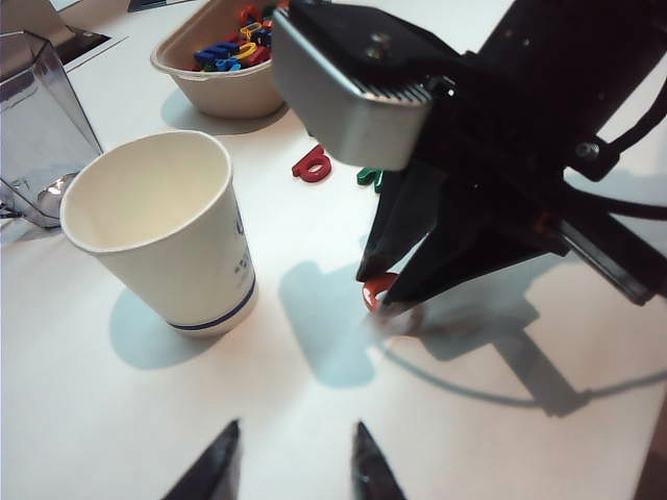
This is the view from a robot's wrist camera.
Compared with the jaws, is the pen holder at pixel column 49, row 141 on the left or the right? Relative to my fingers, the pen holder at pixel column 49, row 141 is on my left.
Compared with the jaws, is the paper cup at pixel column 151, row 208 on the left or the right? Relative to my fingers, the paper cup at pixel column 151, row 208 is on my left.
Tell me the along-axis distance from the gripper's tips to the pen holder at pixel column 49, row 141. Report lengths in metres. Counting only the direction the gripper points, the pen holder at pixel column 49, row 141 is ahead of the jaw tips by 0.21 meters.
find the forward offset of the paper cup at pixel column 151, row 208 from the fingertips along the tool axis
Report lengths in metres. Counting only the direction the gripper points, the paper cup at pixel column 151, row 208 is ahead of the jaw tips by 0.16 meters.
